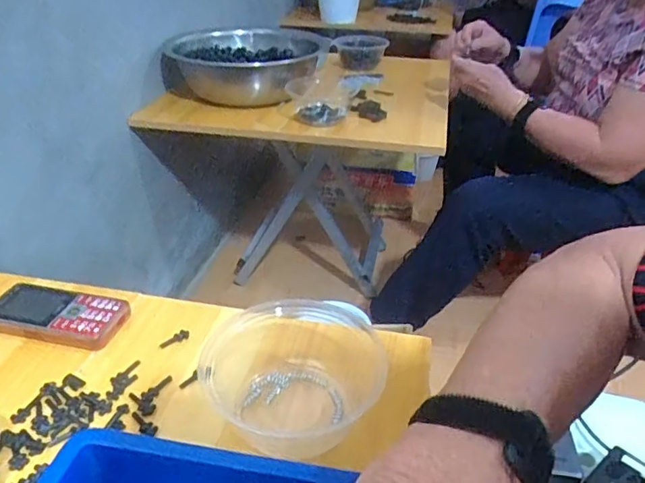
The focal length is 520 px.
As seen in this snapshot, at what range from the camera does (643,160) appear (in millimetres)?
839

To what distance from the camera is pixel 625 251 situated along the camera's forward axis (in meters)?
0.32

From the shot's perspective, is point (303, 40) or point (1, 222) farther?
point (303, 40)

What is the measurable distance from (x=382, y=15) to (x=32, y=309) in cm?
190.7

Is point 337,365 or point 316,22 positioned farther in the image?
point 316,22

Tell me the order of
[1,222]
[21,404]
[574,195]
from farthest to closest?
[574,195] → [1,222] → [21,404]

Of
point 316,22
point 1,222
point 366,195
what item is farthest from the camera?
point 316,22

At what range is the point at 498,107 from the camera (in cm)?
97.7

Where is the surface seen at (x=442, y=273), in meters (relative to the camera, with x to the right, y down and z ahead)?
(0.243, 0.065, 1.059)

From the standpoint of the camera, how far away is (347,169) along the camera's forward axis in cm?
162.0

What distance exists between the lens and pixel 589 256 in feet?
1.06

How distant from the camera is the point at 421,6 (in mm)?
2171

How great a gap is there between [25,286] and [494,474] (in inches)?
19.01

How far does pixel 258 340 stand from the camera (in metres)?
0.49

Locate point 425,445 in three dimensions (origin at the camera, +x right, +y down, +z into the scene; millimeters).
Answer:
(49, 97, 248)

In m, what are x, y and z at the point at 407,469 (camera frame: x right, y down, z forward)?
(0.039, 0.103, 0.238)

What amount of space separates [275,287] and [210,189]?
1.076 feet

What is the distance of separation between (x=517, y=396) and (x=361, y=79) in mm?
1058

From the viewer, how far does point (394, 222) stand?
1649mm

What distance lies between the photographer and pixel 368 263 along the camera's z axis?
5.086 ft

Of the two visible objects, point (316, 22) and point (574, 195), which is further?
point (316, 22)

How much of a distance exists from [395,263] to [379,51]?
55.7cm

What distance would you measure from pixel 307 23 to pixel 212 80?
41.87 inches
